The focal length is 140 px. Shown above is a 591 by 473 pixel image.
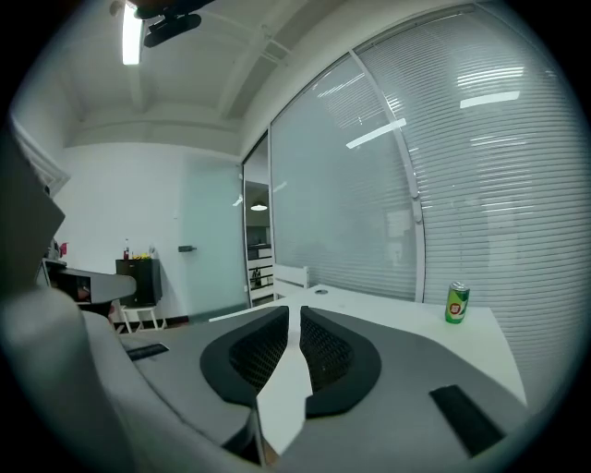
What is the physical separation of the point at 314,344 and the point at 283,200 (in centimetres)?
111.6

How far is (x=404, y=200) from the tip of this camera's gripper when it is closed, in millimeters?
616

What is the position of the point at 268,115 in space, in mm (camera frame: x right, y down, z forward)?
(-327, -1446, 1349)

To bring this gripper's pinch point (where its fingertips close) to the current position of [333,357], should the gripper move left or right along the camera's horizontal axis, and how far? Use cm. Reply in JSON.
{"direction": "right", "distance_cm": 2.9}

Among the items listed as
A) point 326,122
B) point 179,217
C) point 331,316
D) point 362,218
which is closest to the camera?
point 331,316

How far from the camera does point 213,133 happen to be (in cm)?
178.8

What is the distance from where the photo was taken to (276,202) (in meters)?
1.21

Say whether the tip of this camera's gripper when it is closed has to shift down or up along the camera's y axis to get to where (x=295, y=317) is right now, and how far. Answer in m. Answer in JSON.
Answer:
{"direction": "down", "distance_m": 0.233}

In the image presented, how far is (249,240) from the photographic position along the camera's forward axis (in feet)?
8.23

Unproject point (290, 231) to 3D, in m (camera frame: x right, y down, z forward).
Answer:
(-0.039, -0.029, 1.059)

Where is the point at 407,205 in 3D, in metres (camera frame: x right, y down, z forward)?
(0.453, -0.120, 0.467)

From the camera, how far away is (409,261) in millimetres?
465

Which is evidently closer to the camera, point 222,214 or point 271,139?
point 271,139

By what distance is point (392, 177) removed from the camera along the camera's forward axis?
1.658ft

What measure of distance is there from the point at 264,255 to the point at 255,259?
0.642 feet

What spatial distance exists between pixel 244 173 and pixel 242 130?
85.6 centimetres

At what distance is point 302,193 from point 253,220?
1852 millimetres

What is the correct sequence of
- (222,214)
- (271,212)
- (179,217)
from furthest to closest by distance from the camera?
(222,214) → (179,217) → (271,212)

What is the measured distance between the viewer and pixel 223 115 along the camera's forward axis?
74.41 inches

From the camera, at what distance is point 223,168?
183.3cm

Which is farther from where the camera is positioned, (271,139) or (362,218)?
(271,139)

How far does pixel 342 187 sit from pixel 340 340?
2.468 ft

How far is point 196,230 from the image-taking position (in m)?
1.56

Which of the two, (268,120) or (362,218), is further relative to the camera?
(268,120)

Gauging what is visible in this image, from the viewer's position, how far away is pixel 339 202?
725 millimetres

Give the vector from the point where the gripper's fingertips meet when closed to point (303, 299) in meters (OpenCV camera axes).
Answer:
(0.042, 0.236, 0.482)

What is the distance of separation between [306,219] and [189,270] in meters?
1.58
